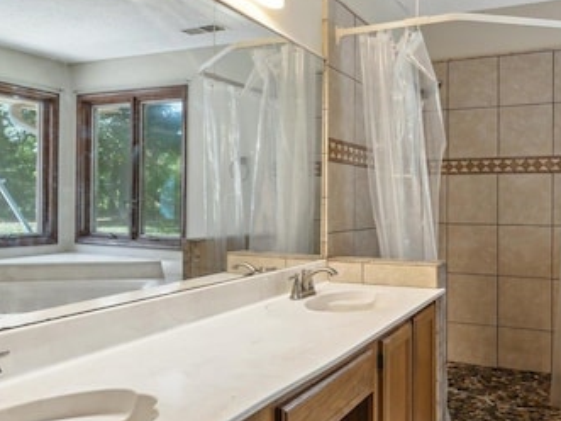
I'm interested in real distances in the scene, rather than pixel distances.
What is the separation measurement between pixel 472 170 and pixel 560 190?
0.55 meters

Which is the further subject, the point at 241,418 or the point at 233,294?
the point at 233,294

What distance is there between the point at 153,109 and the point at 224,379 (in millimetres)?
806

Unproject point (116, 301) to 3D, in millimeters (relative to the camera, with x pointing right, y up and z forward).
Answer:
(-406, -229, 1349)

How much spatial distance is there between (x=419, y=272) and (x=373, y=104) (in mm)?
837

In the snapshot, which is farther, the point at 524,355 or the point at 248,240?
the point at 524,355

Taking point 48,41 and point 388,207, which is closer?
point 48,41

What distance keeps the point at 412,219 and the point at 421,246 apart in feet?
0.45

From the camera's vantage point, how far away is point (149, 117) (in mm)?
1484

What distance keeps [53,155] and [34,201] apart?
0.12m

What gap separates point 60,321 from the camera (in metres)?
1.19

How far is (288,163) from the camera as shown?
2164mm

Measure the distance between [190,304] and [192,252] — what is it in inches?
6.7

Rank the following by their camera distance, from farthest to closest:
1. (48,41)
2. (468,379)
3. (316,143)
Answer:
(468,379), (316,143), (48,41)

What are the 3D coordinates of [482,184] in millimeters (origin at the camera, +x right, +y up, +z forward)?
(1307, 170, 3084)

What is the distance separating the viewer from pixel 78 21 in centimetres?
130

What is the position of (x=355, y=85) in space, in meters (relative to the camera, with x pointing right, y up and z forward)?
(0.38, 0.62, 2.47)

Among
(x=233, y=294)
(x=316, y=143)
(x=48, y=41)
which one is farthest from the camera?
(x=316, y=143)

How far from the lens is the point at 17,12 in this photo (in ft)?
3.81

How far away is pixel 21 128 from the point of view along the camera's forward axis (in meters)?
1.20

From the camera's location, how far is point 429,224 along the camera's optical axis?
233cm

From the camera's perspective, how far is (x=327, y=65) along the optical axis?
91.3 inches

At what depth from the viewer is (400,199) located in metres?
2.33
